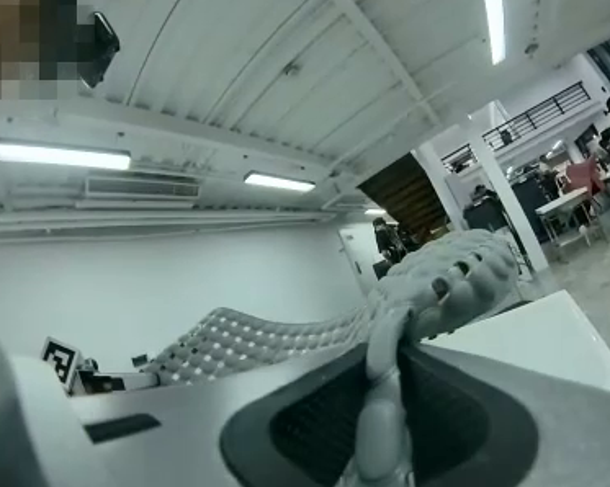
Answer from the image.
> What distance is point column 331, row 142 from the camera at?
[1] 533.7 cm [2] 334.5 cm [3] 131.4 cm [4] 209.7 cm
2
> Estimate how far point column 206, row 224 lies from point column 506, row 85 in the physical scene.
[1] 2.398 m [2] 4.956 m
2
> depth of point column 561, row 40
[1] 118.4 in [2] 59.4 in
2
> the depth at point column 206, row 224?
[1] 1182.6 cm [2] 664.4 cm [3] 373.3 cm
3
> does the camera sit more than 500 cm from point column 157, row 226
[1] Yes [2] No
2
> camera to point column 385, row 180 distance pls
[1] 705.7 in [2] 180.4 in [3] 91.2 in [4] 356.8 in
2
